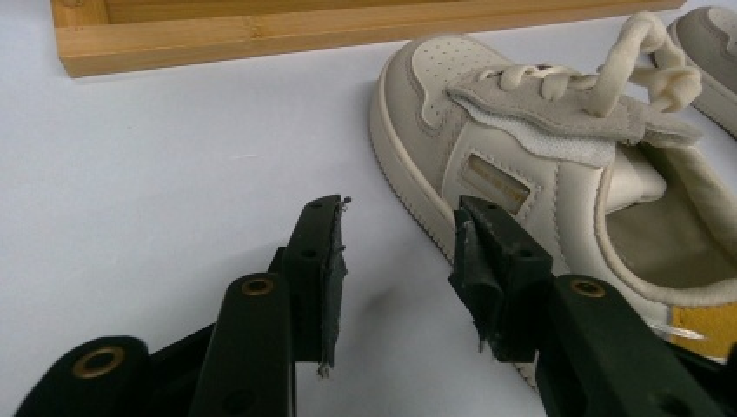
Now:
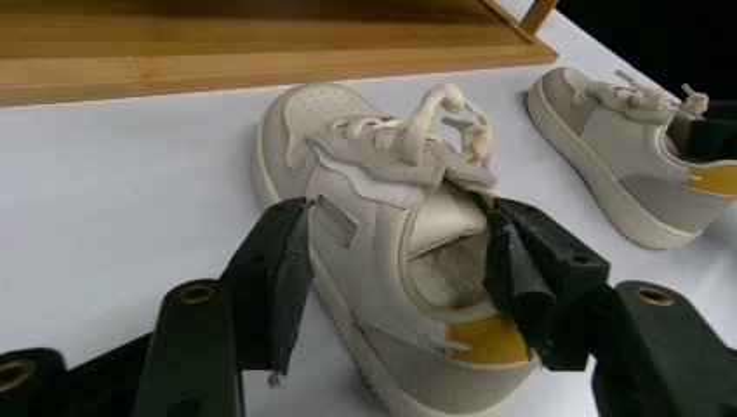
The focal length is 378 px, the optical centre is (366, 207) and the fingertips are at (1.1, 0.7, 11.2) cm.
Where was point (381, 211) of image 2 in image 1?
[564, 171]
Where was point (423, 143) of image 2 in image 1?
[621, 87]
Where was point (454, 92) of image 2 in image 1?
[656, 25]
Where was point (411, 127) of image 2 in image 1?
[608, 68]
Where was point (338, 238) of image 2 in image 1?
[499, 204]
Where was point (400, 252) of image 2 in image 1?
[596, 219]
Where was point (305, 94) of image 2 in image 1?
[430, 45]
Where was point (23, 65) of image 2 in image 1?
[144, 28]
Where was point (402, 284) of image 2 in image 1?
[603, 256]
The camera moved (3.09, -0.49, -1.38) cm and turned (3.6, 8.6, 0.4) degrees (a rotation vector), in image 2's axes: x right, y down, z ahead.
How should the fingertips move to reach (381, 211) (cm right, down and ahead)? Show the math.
Match in image 1: (564, 171)
Lens distortion: small
Corrected for the turn = (564, 171) rotated by (-3.6, -8.6, -0.4) degrees = (496, 195)
Shift in x = 496 - 381 = 115 px
Pixels from centre = 496 - 366 = 130 px
Depth = (focal length · move right - pixels from centre · move ahead) / shift = (378 · 3.09 - 130 · (-1.38)) / 115 = (1168.02 - (-179.4)) / 115 = 1347.42 / 115 = 11.7 cm
Right of the camera = (x - centre x) · depth / focal length = (381 - 366) · 11.7 / 378 = 0.5 cm
Down from the camera = (y - centre y) · depth / focal length = (211 - 207) · 11.7 / 378 = 0.1 cm
From the fingertips = (right, down, depth) - fingertips = (0.5, 0.1, 11.7) - (1.1, 0.7, 11.2) = (-0.6, -0.6, 0.5) cm
Between the fingers? maybe
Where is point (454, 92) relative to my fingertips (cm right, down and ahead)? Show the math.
Match in image 1: (656, 25)
Lens distortion: small
Corrected for the turn = (656, 25) rotated by (-3.6, -8.6, -0.4) degrees = (568, 67)
Shift in x = 568 - 454 = 114 px
Pixels from centre = 568 - 366 = 202 px
Depth = (focal length · move right - pixels from centre · move ahead) / shift = (378 · 3.09 - 202 · (-1.38)) / 114 = (1168.02 - (-278.76)) / 114 = 1446.78 / 114 = 12.7 cm
Right of the camera = (x - centre x) · depth / focal length = (454 - 366) · 12.7 / 378 = 3.0 cm
Down from the camera = (y - centre y) · depth / focal length = (92 - 207) · 12.7 / 378 = -3.9 cm
From the fingertips = (right, down, depth) - fingertips = (3.0, -3.9, 12.7) - (1.1, 0.7, 11.2) = (1.9, -4.6, 1.5) cm
Between the fingers? no
